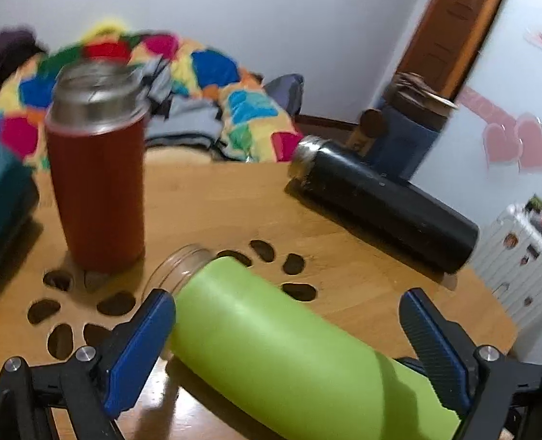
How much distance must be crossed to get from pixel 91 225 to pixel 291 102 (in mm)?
1810

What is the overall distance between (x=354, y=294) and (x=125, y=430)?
19.3cm

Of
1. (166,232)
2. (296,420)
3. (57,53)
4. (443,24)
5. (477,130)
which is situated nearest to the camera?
(296,420)

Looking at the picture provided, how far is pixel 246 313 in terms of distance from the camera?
0.409 ft

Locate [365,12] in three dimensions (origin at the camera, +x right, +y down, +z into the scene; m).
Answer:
(0.673, -1.531, 1.707)

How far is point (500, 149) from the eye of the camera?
1029mm

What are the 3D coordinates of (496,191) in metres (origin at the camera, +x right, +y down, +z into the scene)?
(1.035, -0.125, 1.072)

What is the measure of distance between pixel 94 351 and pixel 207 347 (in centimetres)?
5.6

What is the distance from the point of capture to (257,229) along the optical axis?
25.9 centimetres

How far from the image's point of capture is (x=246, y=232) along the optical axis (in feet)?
0.829

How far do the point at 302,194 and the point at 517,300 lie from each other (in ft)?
2.758

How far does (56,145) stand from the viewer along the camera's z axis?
0.370ft

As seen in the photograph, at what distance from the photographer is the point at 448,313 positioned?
0.240 meters

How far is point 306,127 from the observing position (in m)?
2.272

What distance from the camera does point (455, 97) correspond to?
3.928 feet

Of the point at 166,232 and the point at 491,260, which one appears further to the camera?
the point at 491,260

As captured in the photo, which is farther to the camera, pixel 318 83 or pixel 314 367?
pixel 318 83

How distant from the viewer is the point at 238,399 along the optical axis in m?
0.119

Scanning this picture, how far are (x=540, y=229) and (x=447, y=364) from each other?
3.088 ft

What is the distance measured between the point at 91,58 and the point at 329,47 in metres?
1.779

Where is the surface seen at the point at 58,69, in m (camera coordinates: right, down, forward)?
(-0.525, -0.356, 0.511)

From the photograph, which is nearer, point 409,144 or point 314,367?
point 314,367

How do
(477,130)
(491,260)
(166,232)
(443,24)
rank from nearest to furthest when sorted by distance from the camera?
1. (166,232)
2. (491,260)
3. (477,130)
4. (443,24)
